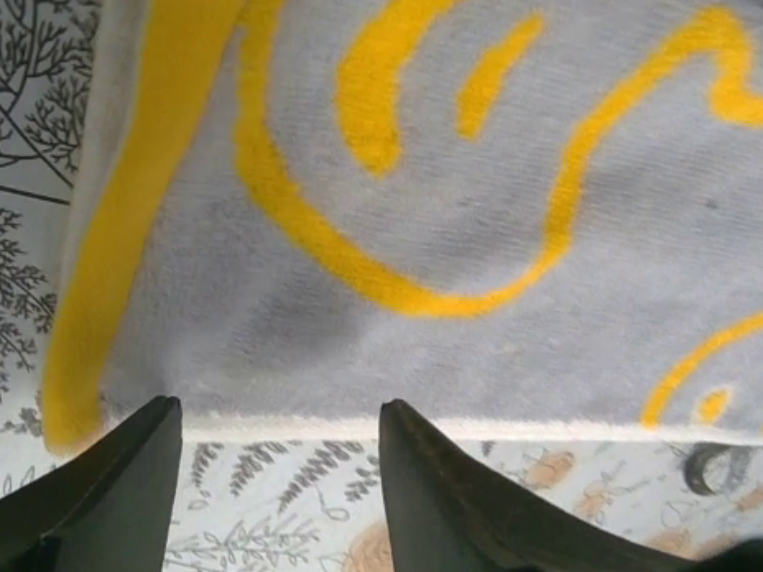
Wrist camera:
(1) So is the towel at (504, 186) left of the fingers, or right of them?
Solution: It's right for the towel.
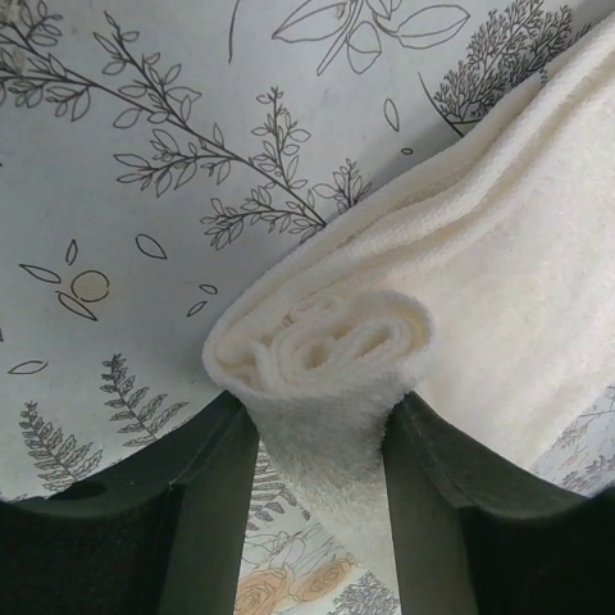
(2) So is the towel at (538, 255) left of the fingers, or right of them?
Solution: It's right for the towel.
